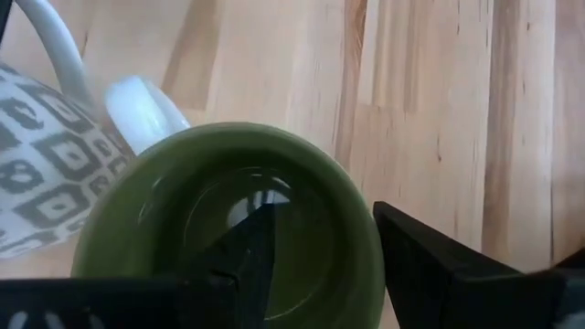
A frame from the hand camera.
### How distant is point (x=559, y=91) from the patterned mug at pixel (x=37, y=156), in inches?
11.2 in

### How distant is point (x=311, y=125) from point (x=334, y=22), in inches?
2.9 in

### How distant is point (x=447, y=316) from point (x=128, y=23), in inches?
8.9 in

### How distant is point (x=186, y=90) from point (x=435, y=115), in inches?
6.3 in

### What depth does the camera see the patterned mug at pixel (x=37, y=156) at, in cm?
9.8 cm

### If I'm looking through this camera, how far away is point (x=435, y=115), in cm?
19.1 cm

